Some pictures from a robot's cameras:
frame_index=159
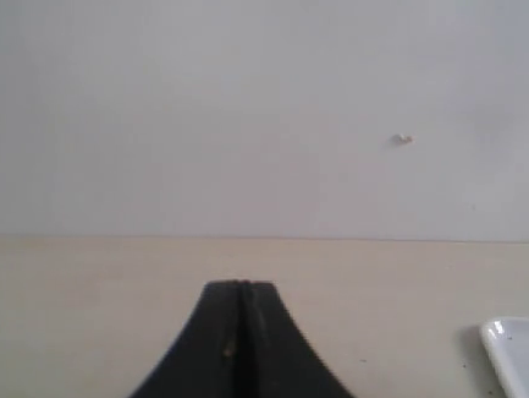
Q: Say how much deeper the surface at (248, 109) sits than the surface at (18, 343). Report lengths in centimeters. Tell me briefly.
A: Around 13.7 cm deeper.
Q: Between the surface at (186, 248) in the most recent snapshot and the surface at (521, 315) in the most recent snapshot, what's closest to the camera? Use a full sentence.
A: The surface at (521, 315) in the most recent snapshot is closer to the camera.
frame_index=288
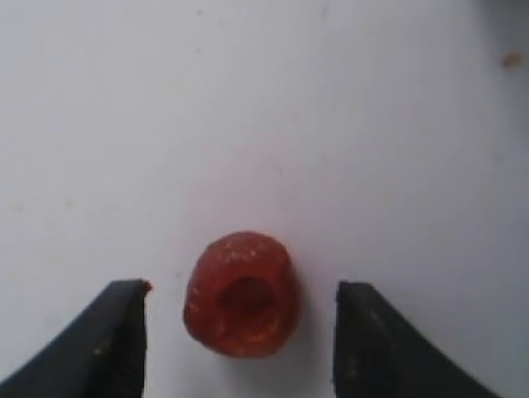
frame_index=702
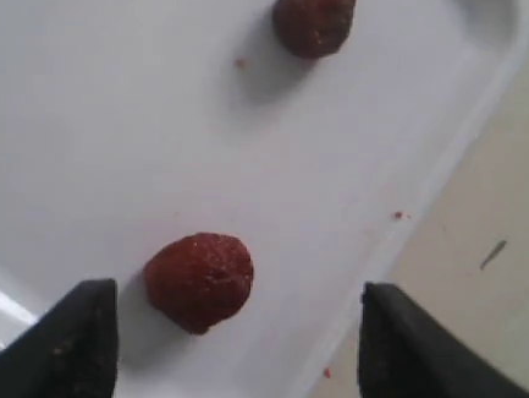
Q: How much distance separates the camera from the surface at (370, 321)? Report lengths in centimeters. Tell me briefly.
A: That's 11.4 cm.
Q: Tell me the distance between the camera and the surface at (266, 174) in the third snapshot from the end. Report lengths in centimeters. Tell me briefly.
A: That's 69.0 cm.
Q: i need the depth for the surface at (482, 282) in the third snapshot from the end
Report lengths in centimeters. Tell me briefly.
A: Roughly 63.1 cm from the viewpoint.
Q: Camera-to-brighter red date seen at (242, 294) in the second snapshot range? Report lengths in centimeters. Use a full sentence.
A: The camera is 12.3 cm from the brighter red date seen at (242, 294) in the second snapshot.
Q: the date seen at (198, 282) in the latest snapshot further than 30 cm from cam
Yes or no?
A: no
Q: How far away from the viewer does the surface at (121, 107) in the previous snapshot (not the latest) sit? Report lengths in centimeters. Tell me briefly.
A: Around 13.3 cm.
